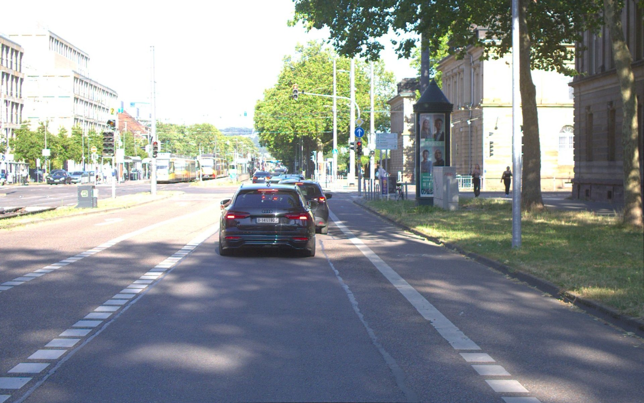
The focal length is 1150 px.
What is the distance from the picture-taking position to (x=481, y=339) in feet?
37.7

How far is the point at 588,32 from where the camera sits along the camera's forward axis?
4283cm

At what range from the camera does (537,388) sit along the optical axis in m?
8.73

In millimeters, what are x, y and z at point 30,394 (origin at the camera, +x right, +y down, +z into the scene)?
(-2080, 1405, 8253)

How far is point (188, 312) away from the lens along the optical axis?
43.5ft

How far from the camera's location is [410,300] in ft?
49.1

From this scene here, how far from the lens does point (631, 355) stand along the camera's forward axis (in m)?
10.6

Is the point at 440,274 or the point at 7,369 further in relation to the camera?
the point at 440,274

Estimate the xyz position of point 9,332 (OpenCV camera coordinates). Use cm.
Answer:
(-304, 132, 1128)

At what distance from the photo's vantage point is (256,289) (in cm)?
1610

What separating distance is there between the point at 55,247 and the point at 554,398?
1681 cm

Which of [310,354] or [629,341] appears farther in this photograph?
[629,341]

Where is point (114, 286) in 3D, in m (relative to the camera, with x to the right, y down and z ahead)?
(-2.88, 1.24, 16.15)

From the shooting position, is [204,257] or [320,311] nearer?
[320,311]

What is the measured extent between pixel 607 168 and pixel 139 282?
119 ft

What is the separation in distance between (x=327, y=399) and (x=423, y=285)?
8.75 metres

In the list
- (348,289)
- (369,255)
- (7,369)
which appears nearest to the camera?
(7,369)

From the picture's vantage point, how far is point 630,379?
9.20 meters

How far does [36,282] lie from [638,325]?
8.62 m

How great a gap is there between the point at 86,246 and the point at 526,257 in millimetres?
9231

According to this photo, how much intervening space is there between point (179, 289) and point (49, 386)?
7.19 metres

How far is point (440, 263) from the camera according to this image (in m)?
21.2

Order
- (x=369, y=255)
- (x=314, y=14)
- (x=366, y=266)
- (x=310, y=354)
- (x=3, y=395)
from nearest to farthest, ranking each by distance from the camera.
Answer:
1. (x=3, y=395)
2. (x=310, y=354)
3. (x=366, y=266)
4. (x=369, y=255)
5. (x=314, y=14)
